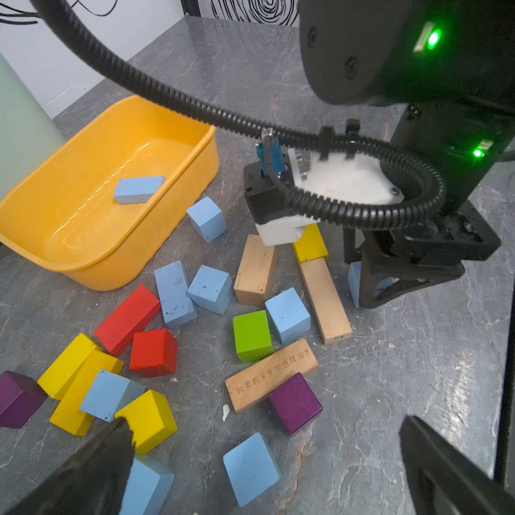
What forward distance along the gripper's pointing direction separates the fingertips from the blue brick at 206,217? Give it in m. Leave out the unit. 0.233
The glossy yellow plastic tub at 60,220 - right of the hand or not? no
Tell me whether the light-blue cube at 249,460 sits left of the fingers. yes
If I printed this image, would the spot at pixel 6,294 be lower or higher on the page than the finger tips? higher
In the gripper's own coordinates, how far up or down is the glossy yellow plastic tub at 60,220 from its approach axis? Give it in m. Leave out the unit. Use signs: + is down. 0.033
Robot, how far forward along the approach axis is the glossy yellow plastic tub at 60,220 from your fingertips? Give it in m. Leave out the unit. 0.274
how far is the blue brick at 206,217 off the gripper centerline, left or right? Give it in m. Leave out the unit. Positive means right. -0.064
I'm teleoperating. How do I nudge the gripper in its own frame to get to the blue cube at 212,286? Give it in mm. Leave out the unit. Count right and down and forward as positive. -49, 53, 163
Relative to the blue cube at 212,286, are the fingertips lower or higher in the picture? lower
